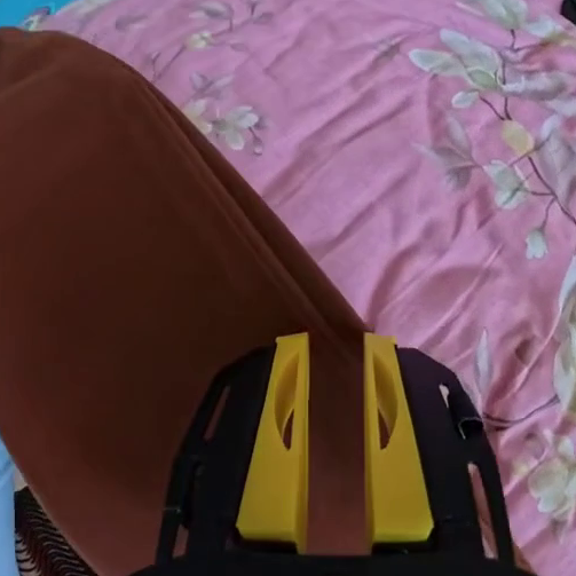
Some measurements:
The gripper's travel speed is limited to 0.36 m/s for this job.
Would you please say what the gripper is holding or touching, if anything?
The gripper's jaws are positioned at the edge of a brown piece of fabric, though it isn't clear whether they are gripping it.
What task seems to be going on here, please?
The gripper seems to be handling or folding a piece of cloth laid on a bed.
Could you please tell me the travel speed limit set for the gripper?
0.36 m/s
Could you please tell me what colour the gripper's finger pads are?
The gripper's finger pads are yellow.
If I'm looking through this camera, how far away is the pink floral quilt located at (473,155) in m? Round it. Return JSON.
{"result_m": 0.23}
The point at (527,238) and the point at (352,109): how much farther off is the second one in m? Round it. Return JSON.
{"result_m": 0.03}
